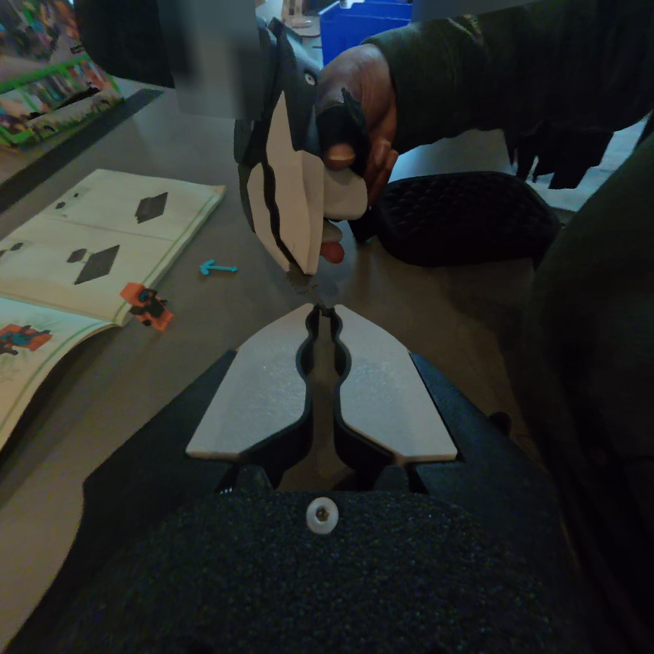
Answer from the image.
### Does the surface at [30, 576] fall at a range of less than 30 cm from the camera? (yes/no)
Yes.

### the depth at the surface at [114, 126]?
It's 41.4 cm away.

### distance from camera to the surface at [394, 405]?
Maybe 7.6 cm.

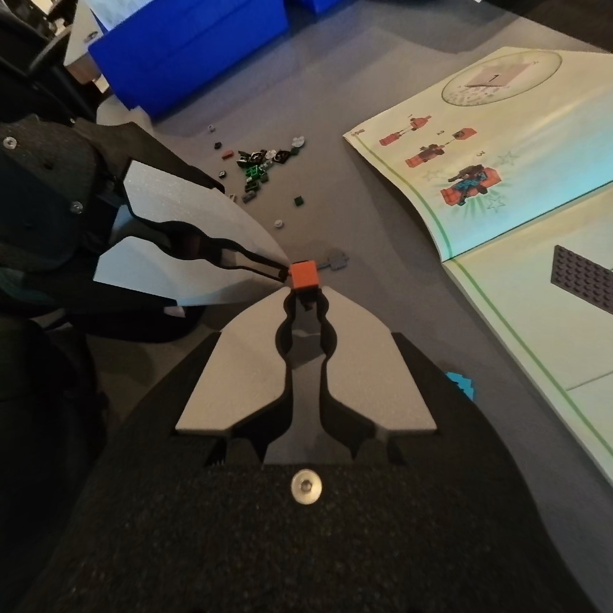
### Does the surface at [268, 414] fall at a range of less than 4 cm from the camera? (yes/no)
No.

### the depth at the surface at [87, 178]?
It's 12.3 cm away.

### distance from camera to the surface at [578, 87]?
Maybe 18.3 cm.

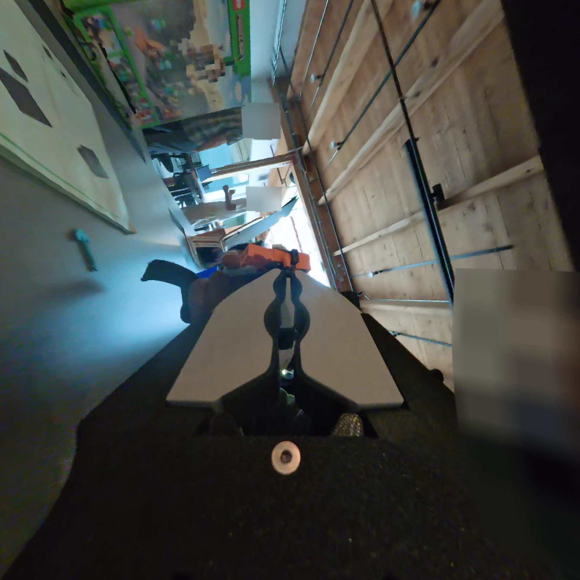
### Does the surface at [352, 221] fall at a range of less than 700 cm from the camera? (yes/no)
Yes.

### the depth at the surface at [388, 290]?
It's 436.8 cm away.

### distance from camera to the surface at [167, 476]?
Maybe 4.6 cm.

